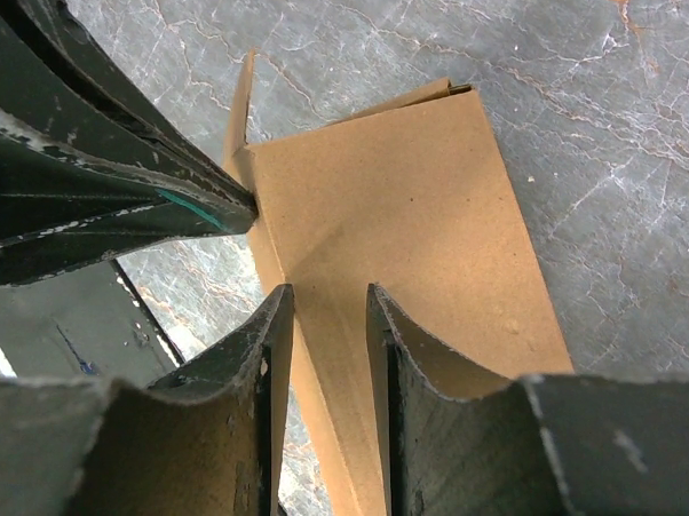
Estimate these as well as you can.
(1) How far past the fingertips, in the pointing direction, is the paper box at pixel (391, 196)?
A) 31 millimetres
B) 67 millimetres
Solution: A) 31 millimetres
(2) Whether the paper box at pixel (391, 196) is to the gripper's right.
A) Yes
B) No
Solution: A) Yes
